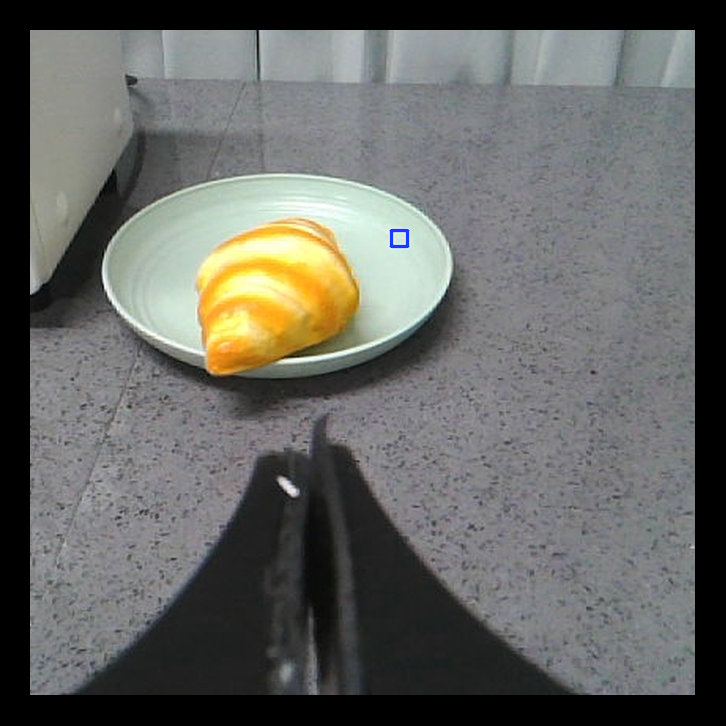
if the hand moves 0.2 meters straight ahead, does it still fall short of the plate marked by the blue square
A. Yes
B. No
A
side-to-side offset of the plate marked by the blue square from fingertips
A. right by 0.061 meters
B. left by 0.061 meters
A
